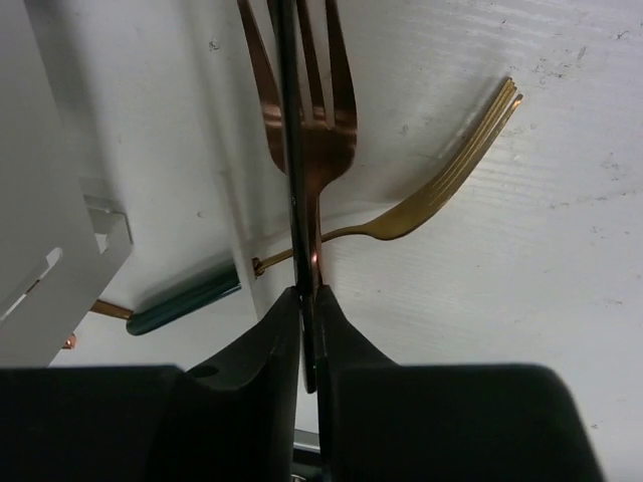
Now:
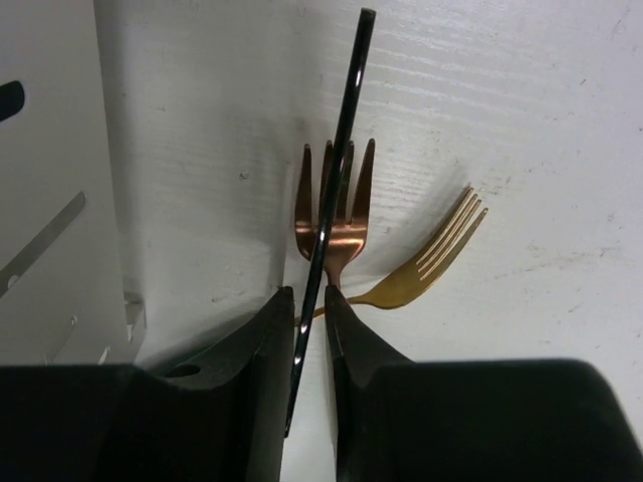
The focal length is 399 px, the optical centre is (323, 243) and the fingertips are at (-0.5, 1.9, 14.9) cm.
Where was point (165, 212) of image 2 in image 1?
[130, 95]
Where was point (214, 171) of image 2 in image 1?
[177, 38]
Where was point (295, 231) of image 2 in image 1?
[265, 125]
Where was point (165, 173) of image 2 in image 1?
[121, 42]
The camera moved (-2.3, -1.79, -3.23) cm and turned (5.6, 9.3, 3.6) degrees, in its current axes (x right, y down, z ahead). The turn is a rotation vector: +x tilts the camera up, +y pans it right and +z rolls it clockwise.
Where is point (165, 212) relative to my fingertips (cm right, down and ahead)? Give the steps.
In image 1: (130, 95)
Lens distortion: small
With the camera's turn undone = (130, 95) rotated by (-5.6, -9.3, -3.6) degrees = (42, 141)
Shift in x = 42 − 165 = -123 px
Pixels from centre = 42 − 323 = -281 px
Depth = (focal length × move right − pixels from centre × move ahead) ÷ shift = (399 × (-2.3) − (-281) × (-3.23)) ÷ (-123) = (-917.7 − 907.63) ÷ (-123) = -1825.33 ÷ (-123) = 14.8 cm
Right of the camera = (x − centre x) × depth ÷ focal length = (165 − 323) × 14.8 ÷ 399 = -5.9 cm
Down from the camera = (y − centre y) × depth ÷ focal length = (212 − 243) × 14.8 ÷ 399 = -1.1 cm
From the fingertips = (right, down, depth) − fingertips = (-5.9, -1.1, 14.8) − (-0.5, 1.9, 14.9) = (-5.4, -3.0, -0.1) cm
Would the fingertips close on that exact spot? no
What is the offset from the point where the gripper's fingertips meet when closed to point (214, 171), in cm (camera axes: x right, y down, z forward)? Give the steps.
In image 1: (177, 38)
Lens distortion: small
With the camera's turn undone = (177, 38) rotated by (-5.6, -9.3, -3.6) degrees = (95, 83)
Shift in x = 95 − 214 = -119 px
Pixels from centre = 95 − 323 = -228 px
Depth = (focal length × move right − pixels from centre × move ahead) ÷ shift = (399 × (-2.3) − (-228) × (-3.23)) ÷ (-119) = (-917.7 − 736.44) ÷ (-119) = -1654.14 ÷ (-119) = 13.9 cm
Right of the camera = (x − centre x) × depth ÷ focal length = (214 − 323) × 13.9 ÷ 399 = -3.8 cm
Down from the camera = (y − centre y) × depth ÷ focal length = (171 − 243) × 13.9 ÷ 399 = -2.5 cm
From the fingertips = (right, down, depth) − fingertips = (-3.8, -2.5, 13.9) − (-0.5, 1.9, 14.9) = (-3.3, -4.4, -1.0) cm
Would the fingertips close on that exact spot? no
